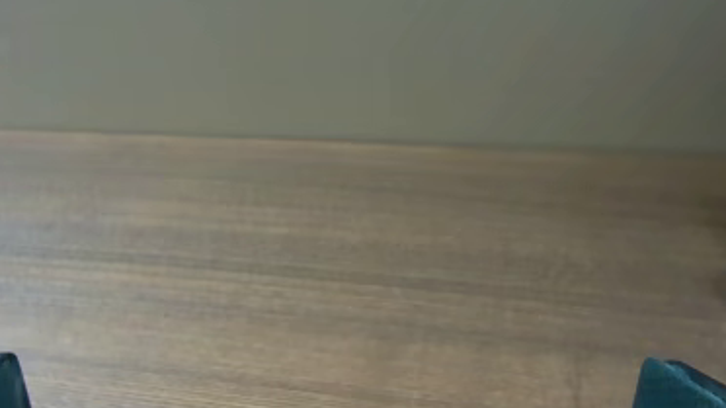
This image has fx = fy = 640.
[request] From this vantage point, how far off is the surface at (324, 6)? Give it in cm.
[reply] 55.3
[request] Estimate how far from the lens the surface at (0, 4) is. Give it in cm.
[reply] 59.6
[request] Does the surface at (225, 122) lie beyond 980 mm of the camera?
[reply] no
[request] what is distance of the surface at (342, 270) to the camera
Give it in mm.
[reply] 453
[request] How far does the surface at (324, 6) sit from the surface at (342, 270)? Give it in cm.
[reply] 24.4
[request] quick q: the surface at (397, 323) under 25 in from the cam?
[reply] yes
